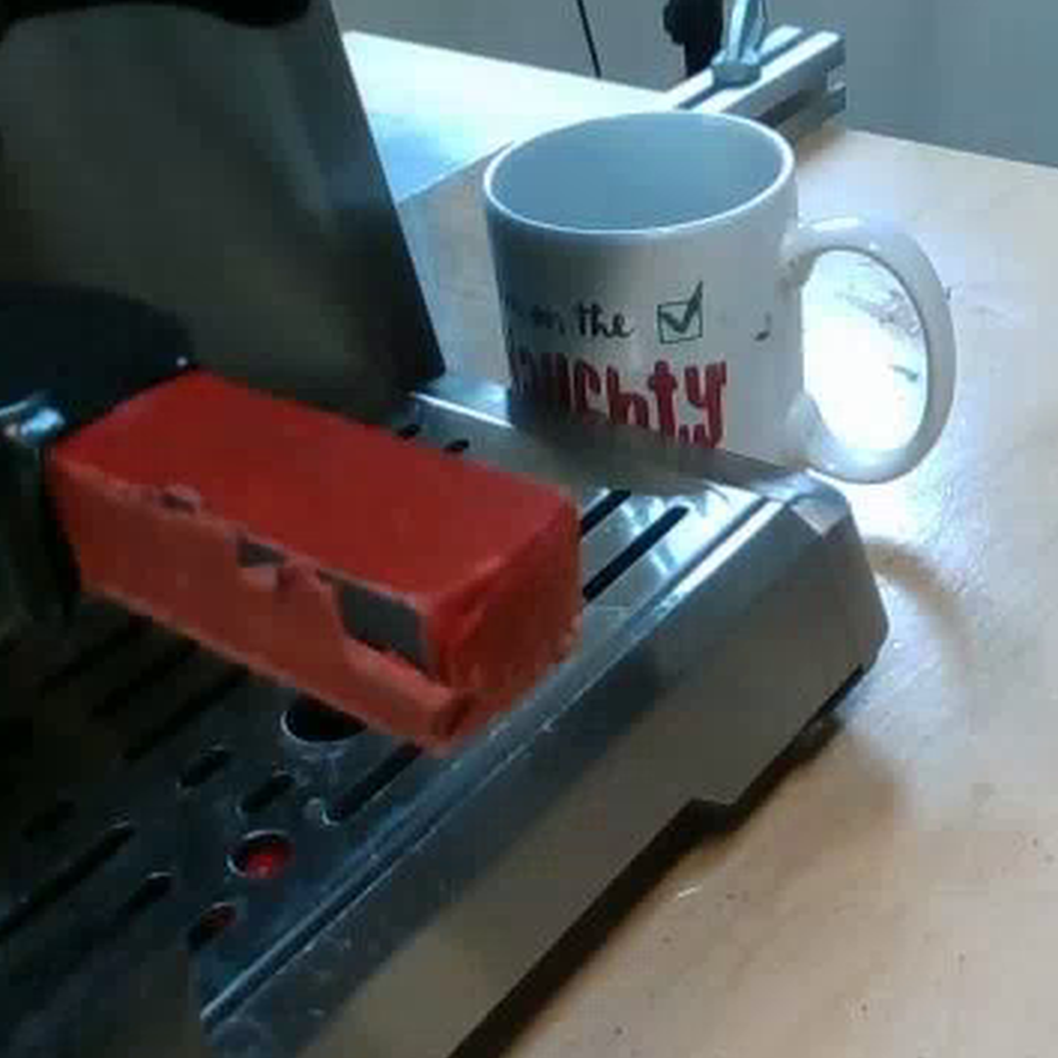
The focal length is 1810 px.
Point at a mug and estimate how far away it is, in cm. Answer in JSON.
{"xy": [653, 249], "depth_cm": 43.5}
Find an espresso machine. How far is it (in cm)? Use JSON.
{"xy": [61, 130], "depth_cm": 34.2}
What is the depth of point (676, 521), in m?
0.402
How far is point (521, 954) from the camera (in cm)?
34.0
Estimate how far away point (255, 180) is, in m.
0.390
